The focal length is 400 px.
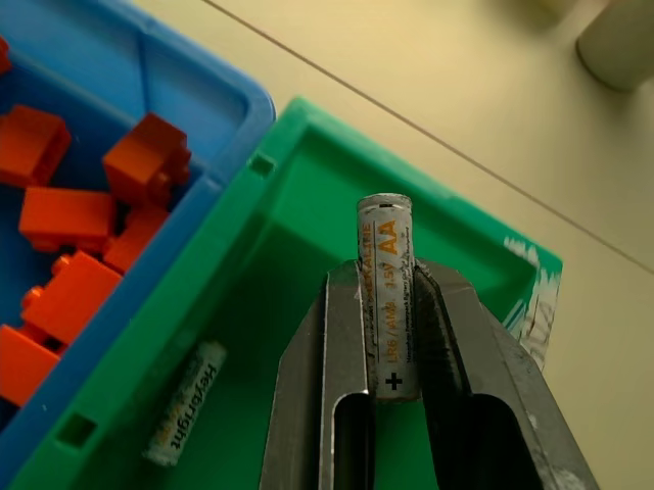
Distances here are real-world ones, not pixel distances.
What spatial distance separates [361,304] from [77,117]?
17.7 centimetres

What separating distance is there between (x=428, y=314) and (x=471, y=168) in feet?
0.774

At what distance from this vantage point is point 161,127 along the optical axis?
16.5 cm

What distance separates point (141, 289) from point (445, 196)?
10.7cm

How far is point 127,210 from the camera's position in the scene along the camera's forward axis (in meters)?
0.173

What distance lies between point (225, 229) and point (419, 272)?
5.9cm

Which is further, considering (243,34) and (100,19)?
(243,34)

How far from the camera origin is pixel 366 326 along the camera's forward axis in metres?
0.077

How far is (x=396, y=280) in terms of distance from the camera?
0.088m

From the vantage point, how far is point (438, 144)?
0.284 meters

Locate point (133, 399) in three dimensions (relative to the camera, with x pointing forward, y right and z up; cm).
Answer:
(10.2, -4.8, -4.0)

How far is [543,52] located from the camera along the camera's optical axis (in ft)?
1.217

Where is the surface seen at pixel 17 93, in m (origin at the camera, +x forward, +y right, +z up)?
(0.181, -0.138, 0.068)

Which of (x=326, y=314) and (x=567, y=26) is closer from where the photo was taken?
(x=326, y=314)

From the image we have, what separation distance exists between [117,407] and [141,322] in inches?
0.83

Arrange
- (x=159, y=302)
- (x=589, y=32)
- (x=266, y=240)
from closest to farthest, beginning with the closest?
1. (x=159, y=302)
2. (x=266, y=240)
3. (x=589, y=32)

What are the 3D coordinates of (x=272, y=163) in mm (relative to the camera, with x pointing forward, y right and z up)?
(132, -16, 26)

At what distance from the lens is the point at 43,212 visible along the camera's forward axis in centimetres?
15.5

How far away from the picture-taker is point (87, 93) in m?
0.187

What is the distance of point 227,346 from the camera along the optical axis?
17.3cm

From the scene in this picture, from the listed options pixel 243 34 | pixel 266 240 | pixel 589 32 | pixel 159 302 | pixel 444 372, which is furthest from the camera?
pixel 589 32

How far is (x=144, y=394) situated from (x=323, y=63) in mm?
233

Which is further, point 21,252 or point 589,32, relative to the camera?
point 589,32
